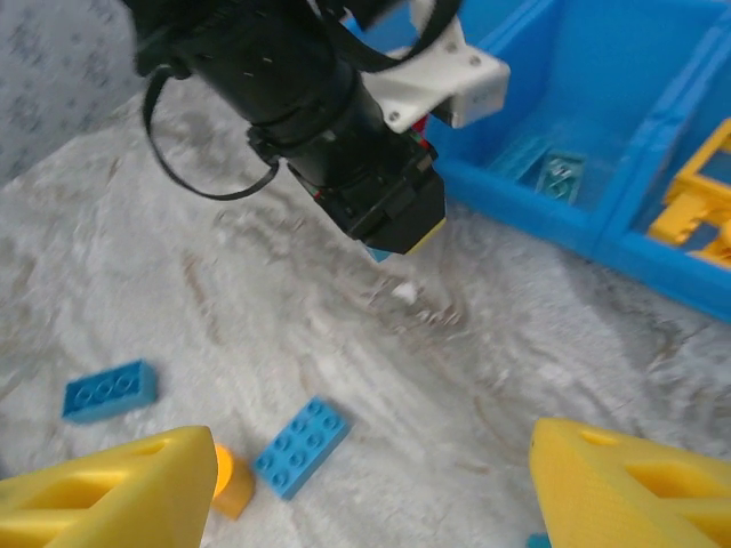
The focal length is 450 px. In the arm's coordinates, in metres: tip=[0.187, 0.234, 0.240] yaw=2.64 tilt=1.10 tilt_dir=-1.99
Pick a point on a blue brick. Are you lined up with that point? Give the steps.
Blue brick: at (303, 445)
Where the gripper would land if it went straight down: below the image
Error right in the image ≈ -0.078 m
Error up in the image ≈ 0.063 m
Image right, in the arm's axes = (cos(yaw), sin(yaw)) = (cos(2.64), sin(2.64)) = (-0.877, 0.481)
Image up, in the arm's axes = (-sin(yaw), cos(yaw)) = (-0.481, -0.877)
Move = error right × image right + error up × image up = -0.078 × (-0.877, 0.481) + 0.063 × (-0.481, -0.877) = (0.038, -0.093) m
New position = tip + move = (0.187, 0.234) + (0.038, -0.093) = (0.225, 0.141) m
Distance to move = √(0.038² + (-0.093)²) = 0.100 m
Lined up (within 0.02 m)? 0.100 ≥ 0.02, so no
